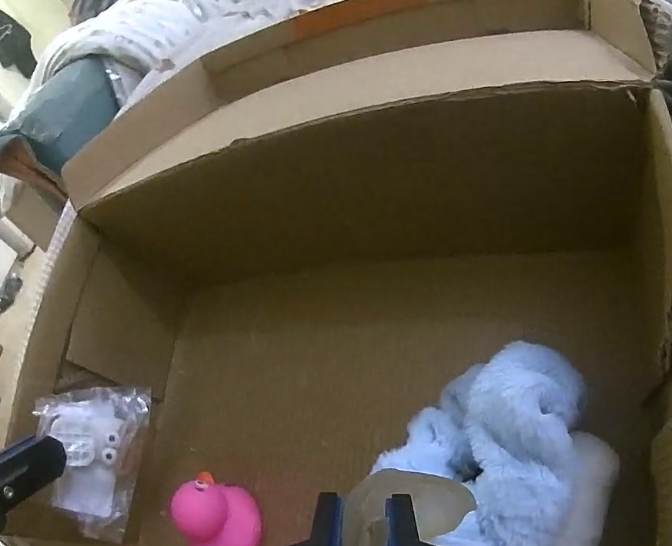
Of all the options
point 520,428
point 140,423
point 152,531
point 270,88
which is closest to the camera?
point 520,428

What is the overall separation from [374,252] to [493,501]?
147 mm

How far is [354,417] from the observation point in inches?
8.65

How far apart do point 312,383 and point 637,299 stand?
6.53 inches

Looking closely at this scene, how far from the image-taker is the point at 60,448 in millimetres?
171

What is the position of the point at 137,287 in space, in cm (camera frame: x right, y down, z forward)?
(-12.4, 0.4, 28.0)

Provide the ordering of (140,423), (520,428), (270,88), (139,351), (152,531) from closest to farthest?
(520,428) → (140,423) → (152,531) → (139,351) → (270,88)

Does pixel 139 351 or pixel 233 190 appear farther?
pixel 139 351

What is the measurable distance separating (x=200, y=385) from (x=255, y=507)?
0.091 meters

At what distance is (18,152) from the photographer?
1.541ft

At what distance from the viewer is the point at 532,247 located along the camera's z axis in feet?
0.716

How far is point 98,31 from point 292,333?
2.056 feet

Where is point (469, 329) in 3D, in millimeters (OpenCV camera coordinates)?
(63, 25, 217)

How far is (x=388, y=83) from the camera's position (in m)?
0.194

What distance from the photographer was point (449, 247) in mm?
233

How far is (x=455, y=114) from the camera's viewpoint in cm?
15.7

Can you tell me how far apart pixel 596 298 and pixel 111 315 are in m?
0.261

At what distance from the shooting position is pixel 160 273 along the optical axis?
0.298 metres

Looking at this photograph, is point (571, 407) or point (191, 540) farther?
point (191, 540)

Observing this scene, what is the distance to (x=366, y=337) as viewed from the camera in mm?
240

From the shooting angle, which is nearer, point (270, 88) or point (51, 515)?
point (51, 515)

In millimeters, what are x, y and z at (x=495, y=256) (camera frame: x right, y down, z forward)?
(79, -10, 230)

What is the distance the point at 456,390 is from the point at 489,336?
0.045m
